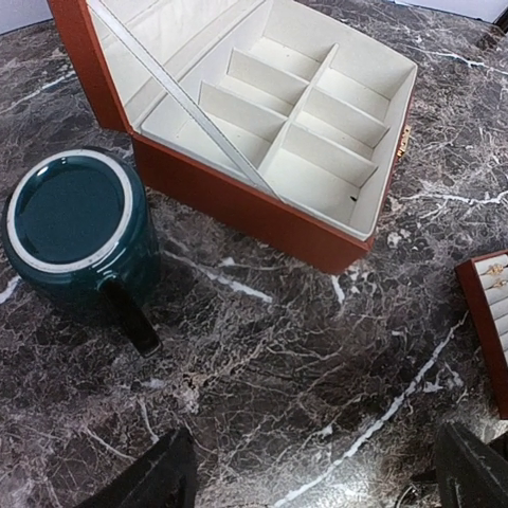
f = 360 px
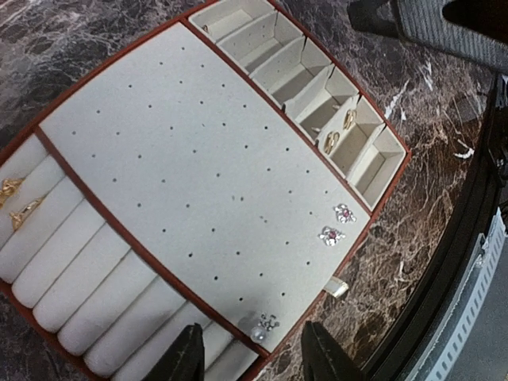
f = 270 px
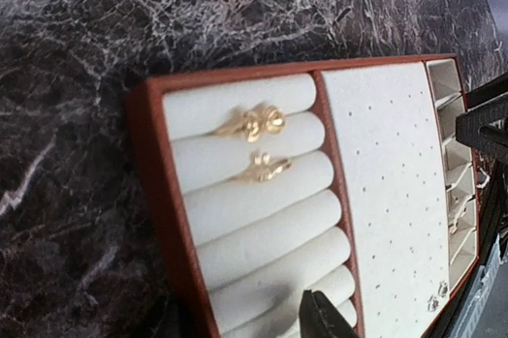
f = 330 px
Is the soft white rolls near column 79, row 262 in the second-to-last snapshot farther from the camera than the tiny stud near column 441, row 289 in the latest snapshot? no
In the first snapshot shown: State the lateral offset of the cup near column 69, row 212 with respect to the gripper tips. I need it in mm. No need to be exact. left by 121 mm
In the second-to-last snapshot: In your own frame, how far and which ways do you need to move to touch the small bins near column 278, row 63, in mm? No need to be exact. right by 15 mm; up by 95 mm; forward by 98 mm
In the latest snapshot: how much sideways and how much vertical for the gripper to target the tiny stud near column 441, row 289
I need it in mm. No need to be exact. right by 117 mm; down by 58 mm
